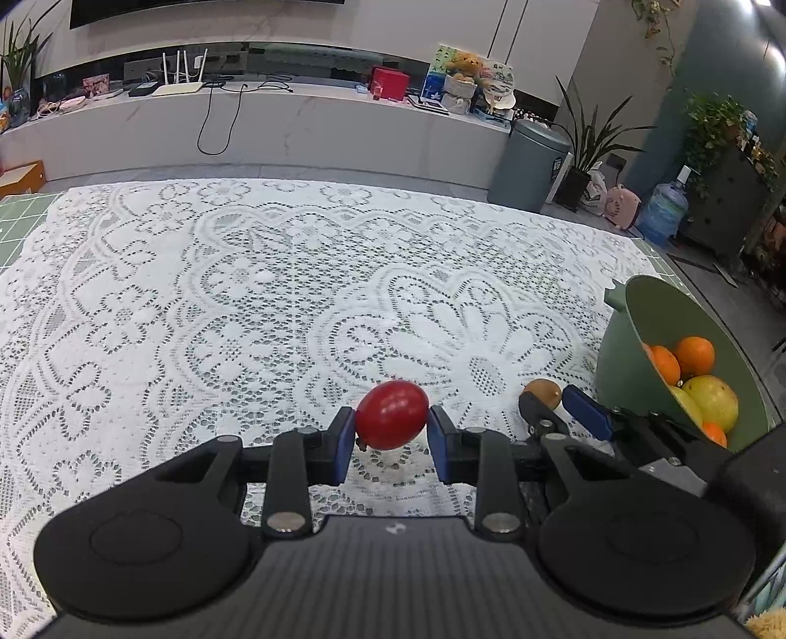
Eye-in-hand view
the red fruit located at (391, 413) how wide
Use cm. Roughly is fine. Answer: My estimate is 3 cm.
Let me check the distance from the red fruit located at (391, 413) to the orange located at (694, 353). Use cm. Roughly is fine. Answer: Estimated: 31 cm.
